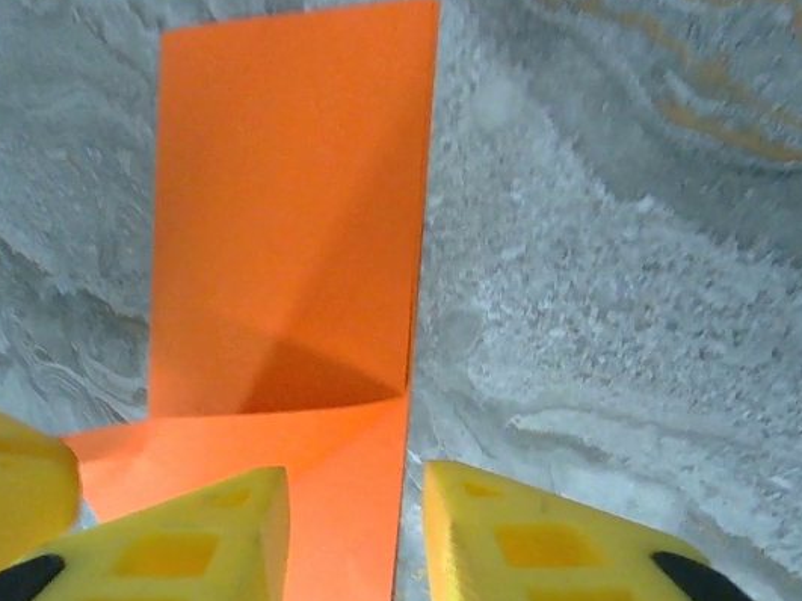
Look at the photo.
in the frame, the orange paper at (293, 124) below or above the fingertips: Above.
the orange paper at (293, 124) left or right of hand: Left.
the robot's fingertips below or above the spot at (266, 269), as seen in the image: Below.
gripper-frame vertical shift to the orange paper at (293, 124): Up by 4 cm.
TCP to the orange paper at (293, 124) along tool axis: 10 cm.
